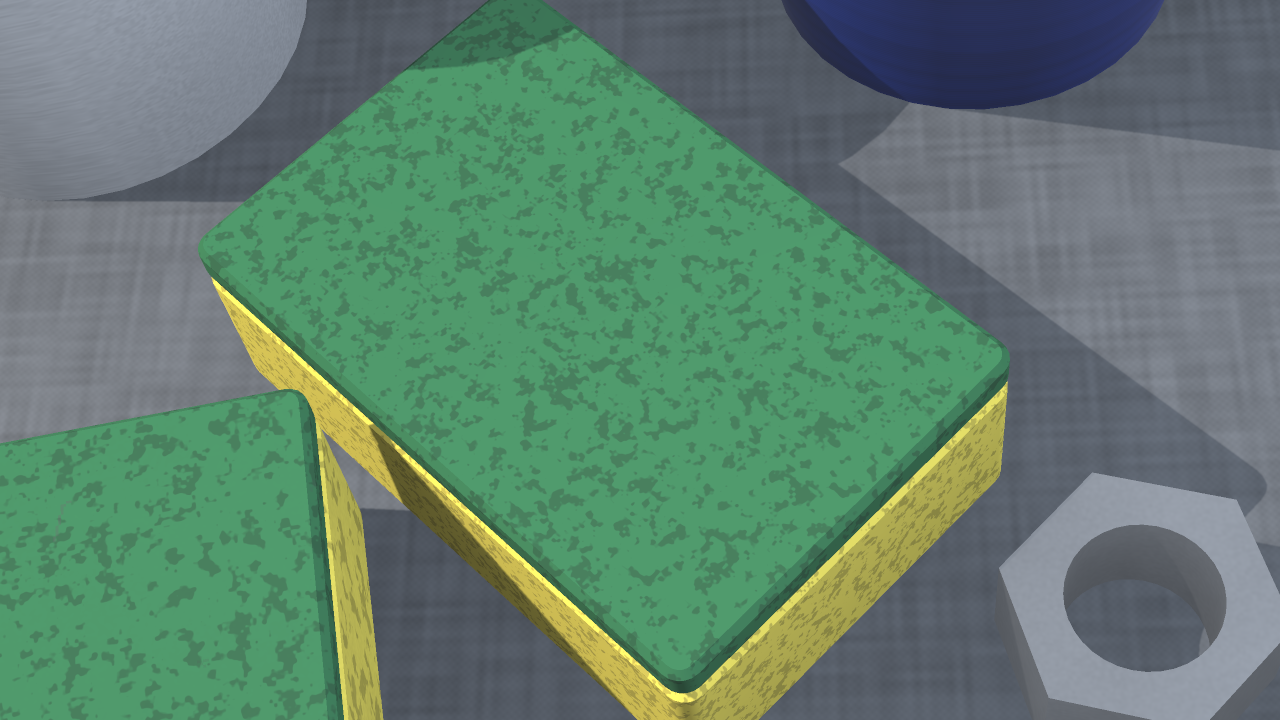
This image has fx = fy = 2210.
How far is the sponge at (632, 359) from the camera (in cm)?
30.6
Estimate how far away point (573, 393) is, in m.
0.284
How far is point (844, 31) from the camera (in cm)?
33.1
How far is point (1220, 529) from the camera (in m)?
0.283
